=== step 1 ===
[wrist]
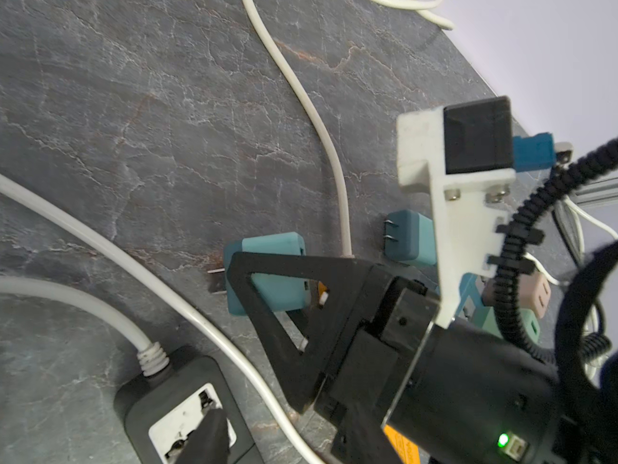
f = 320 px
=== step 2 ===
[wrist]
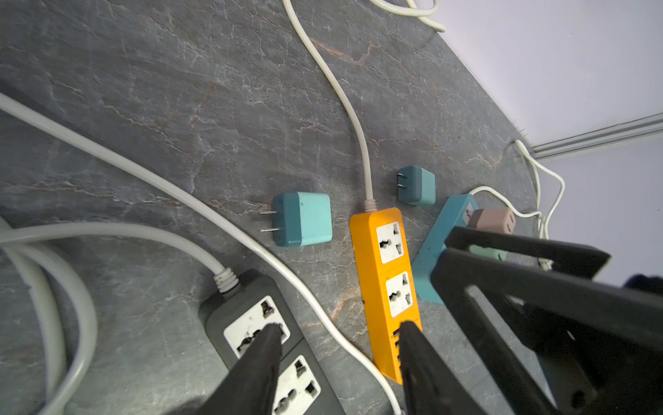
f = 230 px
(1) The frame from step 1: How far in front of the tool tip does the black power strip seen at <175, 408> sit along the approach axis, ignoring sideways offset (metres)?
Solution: 0.044 metres
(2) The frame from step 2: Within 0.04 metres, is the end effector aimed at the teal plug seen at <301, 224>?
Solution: yes
